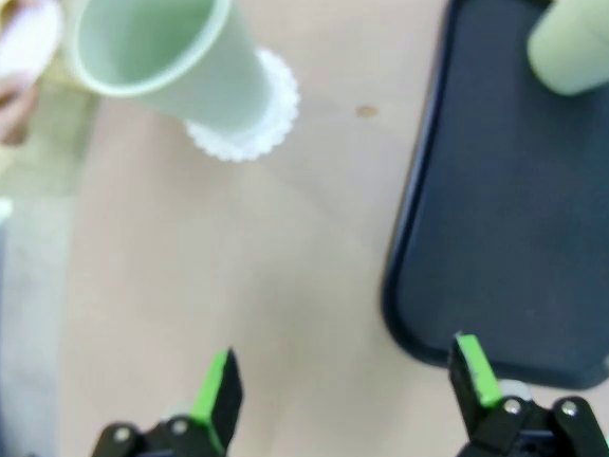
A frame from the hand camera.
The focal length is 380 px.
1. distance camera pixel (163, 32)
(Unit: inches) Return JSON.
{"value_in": 8.1}
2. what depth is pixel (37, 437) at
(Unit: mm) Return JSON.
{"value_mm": 1310}
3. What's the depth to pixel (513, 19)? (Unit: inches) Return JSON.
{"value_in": 10.7}
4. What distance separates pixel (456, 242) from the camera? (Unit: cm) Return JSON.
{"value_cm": 28.8}
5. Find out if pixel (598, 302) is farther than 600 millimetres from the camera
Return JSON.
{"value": false}
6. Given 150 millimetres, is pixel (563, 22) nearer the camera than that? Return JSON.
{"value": false}
